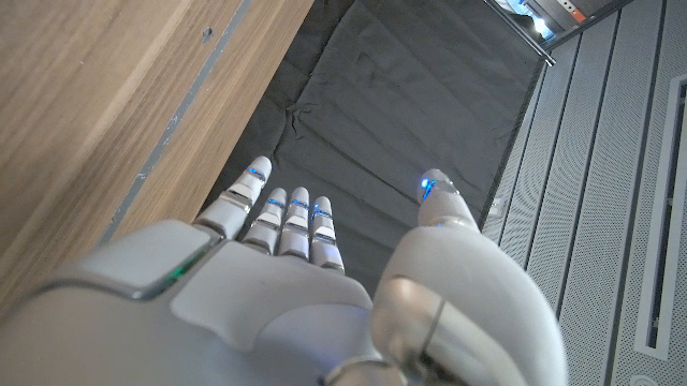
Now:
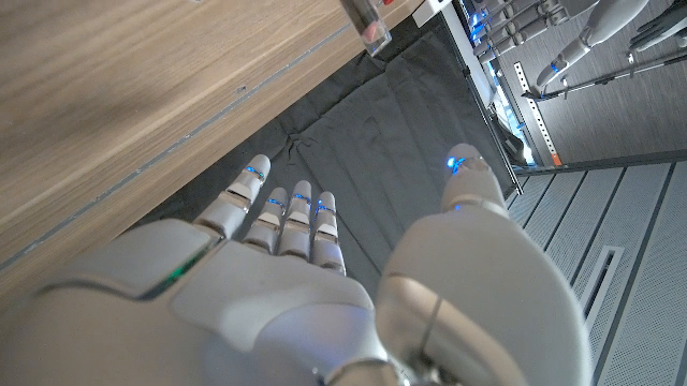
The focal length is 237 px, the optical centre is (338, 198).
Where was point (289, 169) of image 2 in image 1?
[299, 144]
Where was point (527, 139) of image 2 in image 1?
[536, 11]
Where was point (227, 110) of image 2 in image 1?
[205, 75]
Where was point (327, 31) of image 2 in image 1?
out of view
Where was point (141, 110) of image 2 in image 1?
[88, 63]
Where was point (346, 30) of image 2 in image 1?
out of view
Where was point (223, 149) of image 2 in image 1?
[226, 143]
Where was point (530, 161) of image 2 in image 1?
[547, 33]
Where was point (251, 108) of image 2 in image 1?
[233, 74]
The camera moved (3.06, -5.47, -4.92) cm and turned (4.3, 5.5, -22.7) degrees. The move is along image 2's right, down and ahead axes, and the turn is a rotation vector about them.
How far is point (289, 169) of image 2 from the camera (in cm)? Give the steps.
Match in image 1: (299, 144)
Lens distortion: small
Without the rotation = (299, 144) rotated by (-4.3, -5.5, 22.7) degrees = (297, 146)
Disparity in y = 146 - 169 = -23 px
Pixels from centre = 146 - 198 = -52 px
Depth = (focal length * move down - pixels from centre * move ahead) / disparity = (237 * (-5.47) - (-52) * (-4.92)) / (-23) = (-1296.39 - 255.84) / (-23) = -1552.23 / (-23) = 67.5 cm
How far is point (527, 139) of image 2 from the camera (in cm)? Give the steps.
Match in image 1: (536, 11)
Lens distortion: small, but non-square pixels can throw off triangulation
Depth ≈ 194.5 cm
